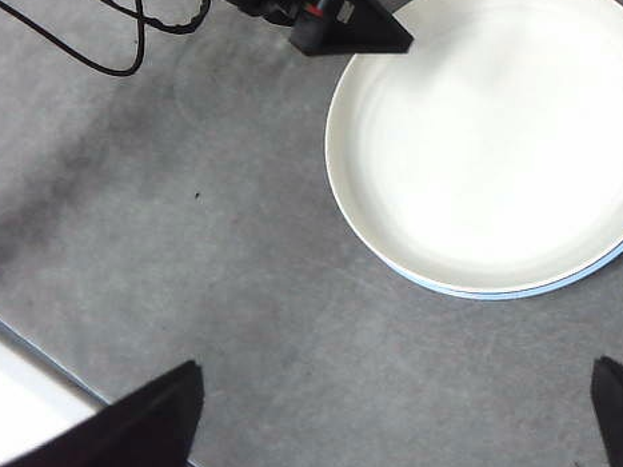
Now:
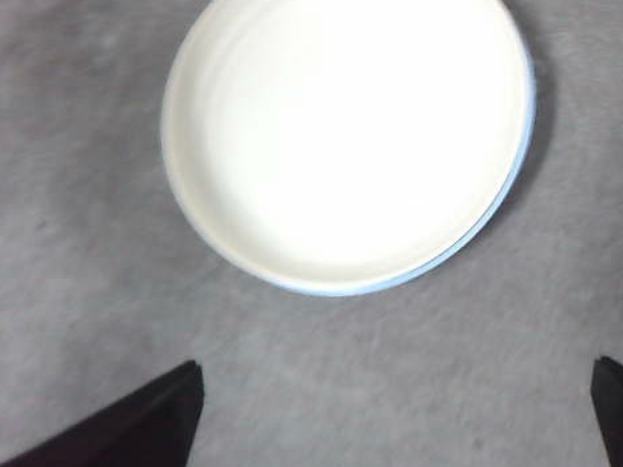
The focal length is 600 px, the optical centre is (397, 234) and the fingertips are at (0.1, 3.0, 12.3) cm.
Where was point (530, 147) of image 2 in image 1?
out of view
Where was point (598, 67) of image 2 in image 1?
out of view
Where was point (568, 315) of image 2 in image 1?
out of view
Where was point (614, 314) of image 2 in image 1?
out of view
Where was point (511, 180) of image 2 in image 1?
out of view
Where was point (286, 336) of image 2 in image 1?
[402, 329]
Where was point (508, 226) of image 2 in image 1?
out of view
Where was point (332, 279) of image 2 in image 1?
[452, 281]
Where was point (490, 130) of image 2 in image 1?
out of view
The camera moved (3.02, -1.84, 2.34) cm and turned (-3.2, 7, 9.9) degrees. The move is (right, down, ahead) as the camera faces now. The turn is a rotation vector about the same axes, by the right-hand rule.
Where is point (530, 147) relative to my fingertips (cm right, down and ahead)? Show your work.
Match in image 1: out of view, so can't triangulate
Depth by eye ≈ 32.9 cm
Right of the camera = (x − centre x) × depth ÷ focal length = (530 − 397) × 32.9 ÷ 600 = 7.3 cm
Down from the camera = (y − centre y) × depth ÷ focal length = (147 − 234) × 32.9 ÷ 600 = -4.8 cm
Offset = (right, down, depth) − fingertips = (7.3, -4.8, 32.9) − (0.1, 3.0, 12.3) = (7.2, -7.8, 20.6) cm
Between the fingers? no
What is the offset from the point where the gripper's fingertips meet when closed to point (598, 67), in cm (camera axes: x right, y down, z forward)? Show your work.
Match in image 1: out of view, so can't triangulate
Depth by eye ≈ 33.0 cm
Right of the camera = (x − centre x) × depth ÷ focal length = (598 − 397) × 33.0 ÷ 600 = 11.1 cm
Down from the camera = (y − centre y) × depth ÷ focal length = (67 − 234) × 33.0 ÷ 600 = -9.2 cm
Offset = (right, down, depth) − fingertips = (11.1, -9.2, 33.0) − (0.1, 3.0, 12.3) = (11.0, -12.2, 20.7) cm
Between the fingers? no
